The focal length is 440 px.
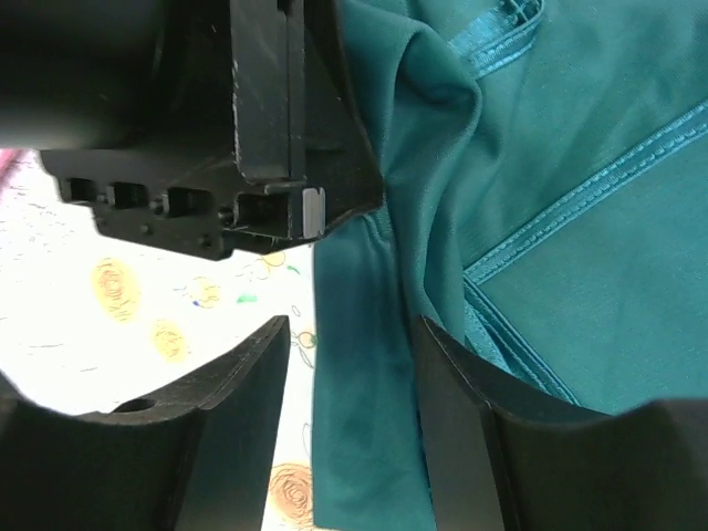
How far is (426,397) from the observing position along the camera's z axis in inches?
4.81

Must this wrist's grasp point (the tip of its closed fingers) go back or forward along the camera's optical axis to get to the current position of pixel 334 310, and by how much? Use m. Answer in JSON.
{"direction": "forward", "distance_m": 0.021}

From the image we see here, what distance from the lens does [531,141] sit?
0.158m

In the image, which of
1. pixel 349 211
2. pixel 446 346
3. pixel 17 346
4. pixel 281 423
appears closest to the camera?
pixel 446 346

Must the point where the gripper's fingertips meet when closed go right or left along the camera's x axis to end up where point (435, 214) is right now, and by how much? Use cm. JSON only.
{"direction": "right", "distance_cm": 3.2}

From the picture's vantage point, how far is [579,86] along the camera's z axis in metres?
0.151

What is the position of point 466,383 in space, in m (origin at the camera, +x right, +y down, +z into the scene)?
(0.023, 0.023, 0.089)

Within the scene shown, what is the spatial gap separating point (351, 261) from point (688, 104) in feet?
0.410

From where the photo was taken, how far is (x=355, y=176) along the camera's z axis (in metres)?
0.138

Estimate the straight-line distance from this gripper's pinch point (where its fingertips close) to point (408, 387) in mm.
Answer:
43

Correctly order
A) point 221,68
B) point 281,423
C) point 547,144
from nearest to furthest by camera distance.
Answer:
point 221,68 < point 547,144 < point 281,423

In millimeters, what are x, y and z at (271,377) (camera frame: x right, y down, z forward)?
(-23, 29, 119)

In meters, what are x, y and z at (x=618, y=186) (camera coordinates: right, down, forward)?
(0.094, -0.030, 0.153)

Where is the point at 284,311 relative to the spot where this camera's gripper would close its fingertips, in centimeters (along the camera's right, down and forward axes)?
(-3.1, 0.0, 5.4)

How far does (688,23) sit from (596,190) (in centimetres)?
5.6

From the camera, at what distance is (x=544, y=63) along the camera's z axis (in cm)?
15.2

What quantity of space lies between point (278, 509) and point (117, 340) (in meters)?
0.128

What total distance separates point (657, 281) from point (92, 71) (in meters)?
0.178

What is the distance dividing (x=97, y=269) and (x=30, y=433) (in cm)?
22.5

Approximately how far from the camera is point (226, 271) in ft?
0.682

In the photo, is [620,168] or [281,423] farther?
[281,423]

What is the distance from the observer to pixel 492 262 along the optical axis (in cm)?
17.1

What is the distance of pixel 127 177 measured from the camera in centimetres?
9.0

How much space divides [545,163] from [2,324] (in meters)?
0.313

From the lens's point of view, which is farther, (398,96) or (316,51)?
(398,96)

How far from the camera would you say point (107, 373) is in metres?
0.246

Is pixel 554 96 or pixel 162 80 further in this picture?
pixel 554 96
